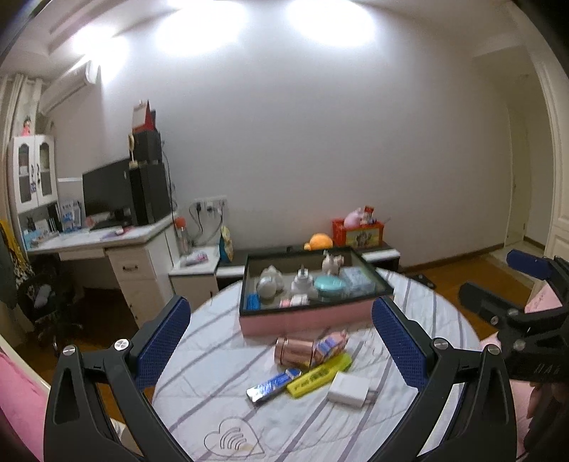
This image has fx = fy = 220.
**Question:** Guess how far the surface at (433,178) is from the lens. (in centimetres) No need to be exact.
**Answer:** Approx. 151 centimetres

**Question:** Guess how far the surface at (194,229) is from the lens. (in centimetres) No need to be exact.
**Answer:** Approx. 148 centimetres

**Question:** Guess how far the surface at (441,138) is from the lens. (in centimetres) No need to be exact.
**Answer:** Approx. 141 centimetres

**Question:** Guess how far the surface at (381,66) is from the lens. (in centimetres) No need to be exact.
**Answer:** Approx. 121 centimetres

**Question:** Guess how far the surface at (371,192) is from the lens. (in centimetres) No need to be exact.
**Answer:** Approx. 151 centimetres

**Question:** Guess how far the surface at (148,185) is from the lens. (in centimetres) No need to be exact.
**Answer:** Approx. 109 centimetres

